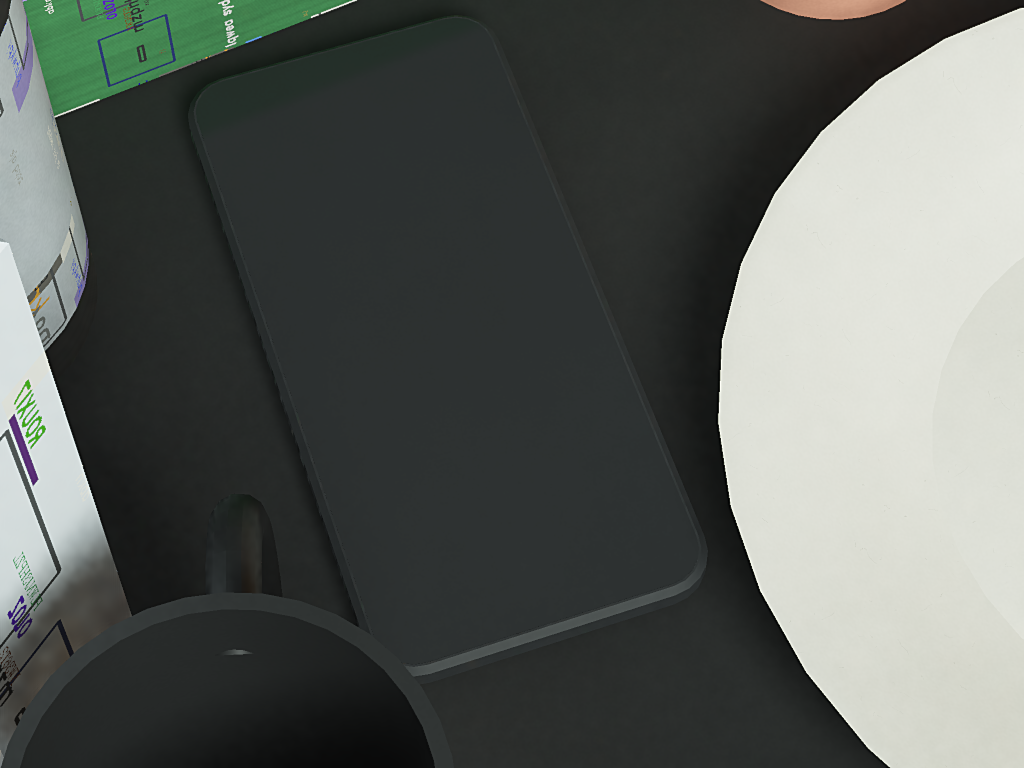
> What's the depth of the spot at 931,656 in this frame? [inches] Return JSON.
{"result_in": 20.8}
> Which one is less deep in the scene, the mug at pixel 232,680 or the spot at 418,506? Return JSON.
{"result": "mug at pixel 232,680"}
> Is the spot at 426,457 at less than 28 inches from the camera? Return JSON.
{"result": true}
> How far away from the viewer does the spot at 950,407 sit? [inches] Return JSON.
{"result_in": 22.2}
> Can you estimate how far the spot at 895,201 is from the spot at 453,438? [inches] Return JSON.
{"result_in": 4.5}
